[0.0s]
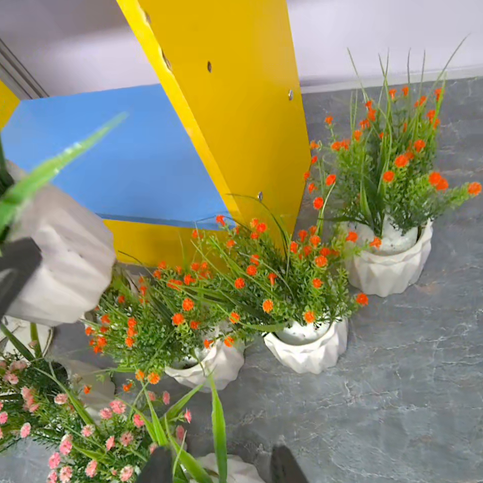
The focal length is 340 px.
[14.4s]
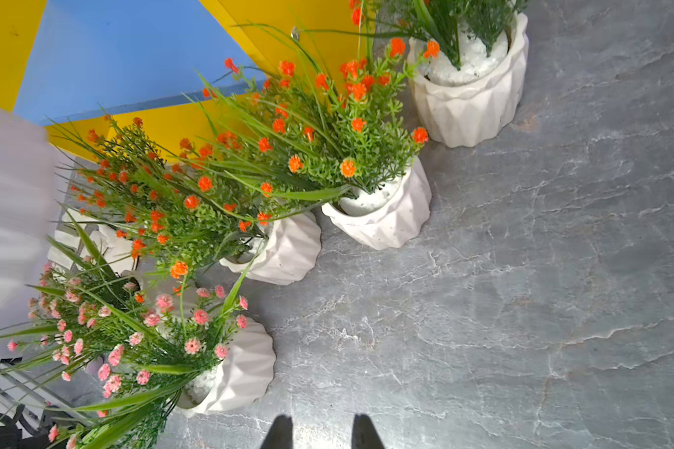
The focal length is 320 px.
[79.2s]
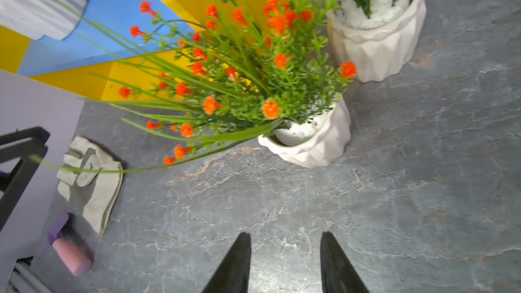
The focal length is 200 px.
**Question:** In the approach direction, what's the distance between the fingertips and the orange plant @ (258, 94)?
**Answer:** About 2.5 inches.

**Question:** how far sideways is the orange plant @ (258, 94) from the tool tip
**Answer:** 0.7 inches to the left.

